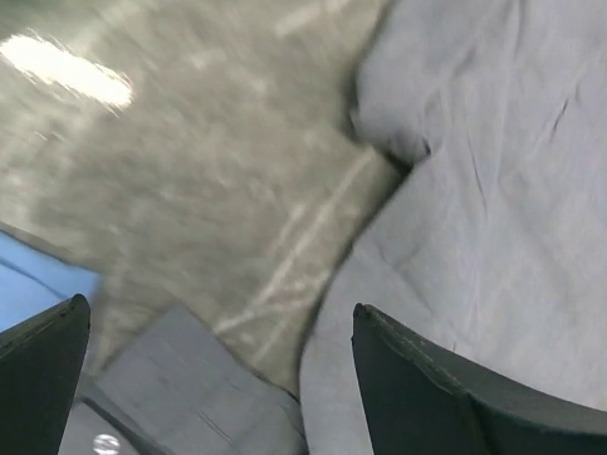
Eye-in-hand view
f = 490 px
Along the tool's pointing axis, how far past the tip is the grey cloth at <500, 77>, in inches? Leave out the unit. 6.7
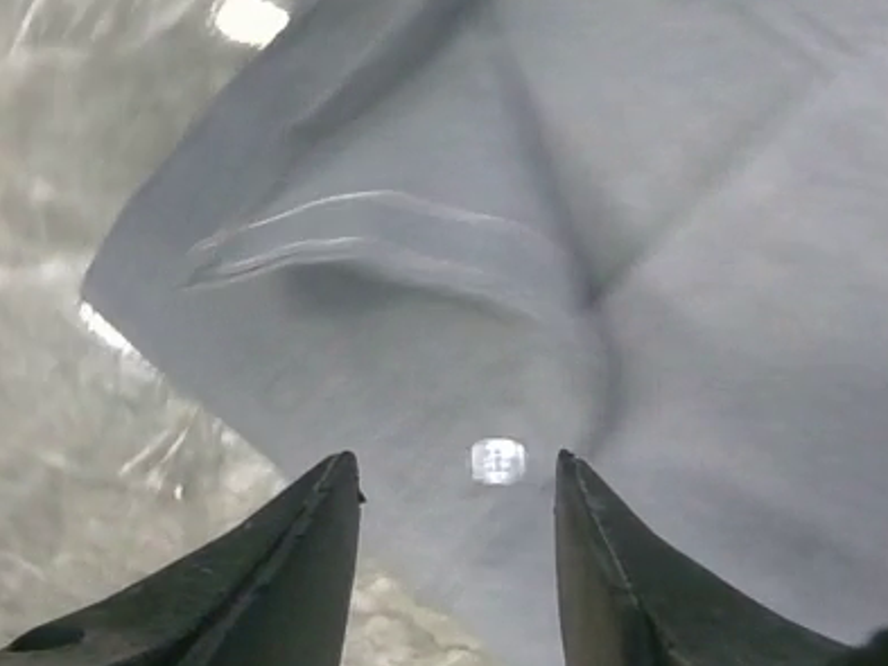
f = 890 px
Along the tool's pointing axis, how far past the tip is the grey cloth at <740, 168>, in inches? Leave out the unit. 5.0
